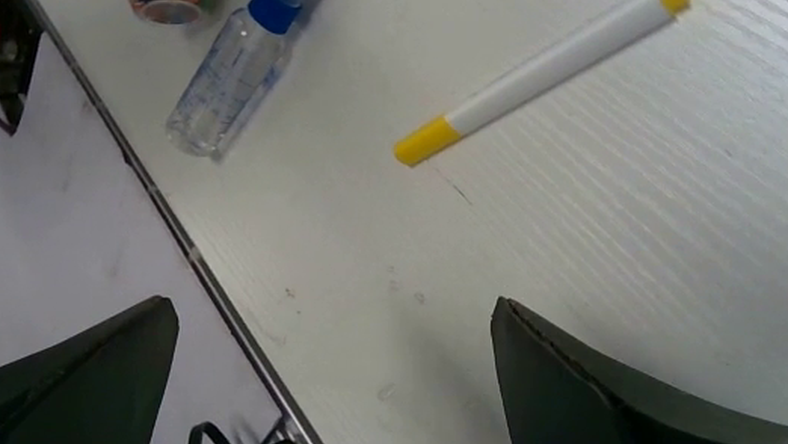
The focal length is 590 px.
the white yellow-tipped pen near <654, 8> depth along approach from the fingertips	104 millimeters
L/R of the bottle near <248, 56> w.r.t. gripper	left
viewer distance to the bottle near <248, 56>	301 millimeters
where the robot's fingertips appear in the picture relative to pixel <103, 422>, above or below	above
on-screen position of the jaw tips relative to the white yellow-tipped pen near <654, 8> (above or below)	below
